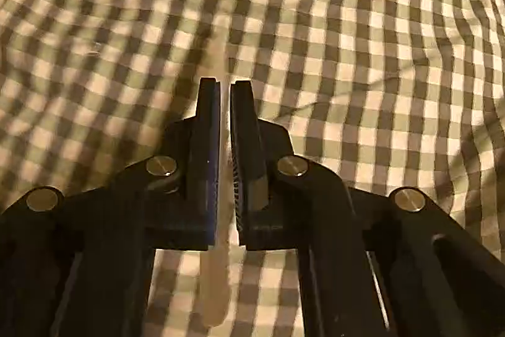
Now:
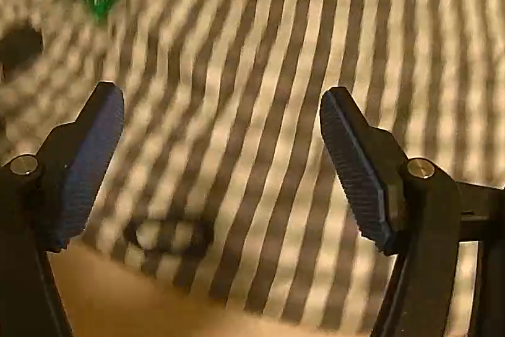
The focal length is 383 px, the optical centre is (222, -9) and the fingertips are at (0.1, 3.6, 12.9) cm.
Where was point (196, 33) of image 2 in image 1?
[29, 19]
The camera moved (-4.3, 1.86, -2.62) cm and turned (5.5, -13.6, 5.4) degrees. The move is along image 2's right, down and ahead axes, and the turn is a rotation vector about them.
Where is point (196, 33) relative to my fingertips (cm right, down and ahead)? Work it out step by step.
Same point in image 1: (29, 19)
Lens distortion: too large to triangulate
Depth ≈ 25.6 cm
Right of the camera = (x − centre x) × depth / focal length = (196 − 222) × 25.6 / 383 = -1.7 cm
Down from the camera = (y − centre y) × depth / focal length = (33 − (-9)) × 25.6 / 383 = 2.8 cm
From the fingertips = (right, down, depth) − fingertips = (-1.7, 2.8, 25.6) − (0.1, 3.6, 12.9) = (-1.8, -0.8, 12.7) cm
Between the fingers? no
